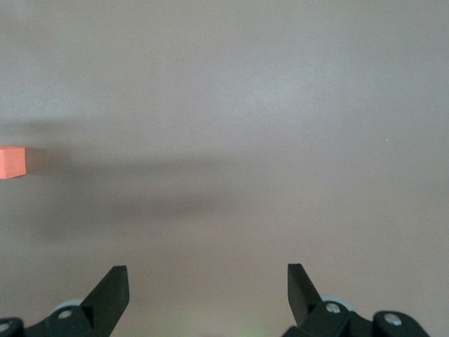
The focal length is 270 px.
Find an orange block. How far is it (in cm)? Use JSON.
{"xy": [12, 166], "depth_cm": 58.3}
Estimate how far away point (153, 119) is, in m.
0.605
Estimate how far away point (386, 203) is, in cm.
61.8
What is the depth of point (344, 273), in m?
0.647
